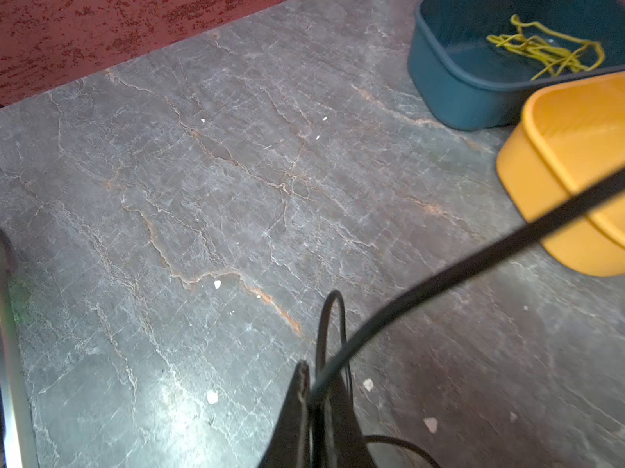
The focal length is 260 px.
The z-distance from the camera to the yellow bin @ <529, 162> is 0.23 m.
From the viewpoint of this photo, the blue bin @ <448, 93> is 0.27 m away.
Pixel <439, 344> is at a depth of 0.21 m.
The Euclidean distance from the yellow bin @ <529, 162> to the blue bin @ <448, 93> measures 0.10 m.
